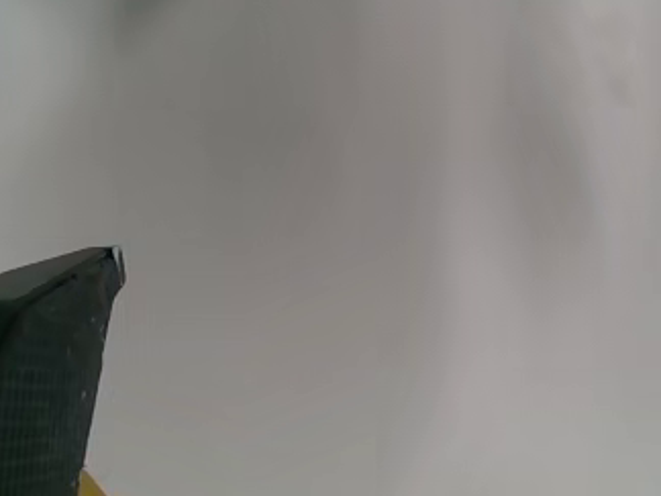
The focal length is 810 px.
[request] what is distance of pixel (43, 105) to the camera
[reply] 6.9 inches
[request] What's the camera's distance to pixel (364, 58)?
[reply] 6.9 inches
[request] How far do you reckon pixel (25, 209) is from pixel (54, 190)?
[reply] 0.3 inches
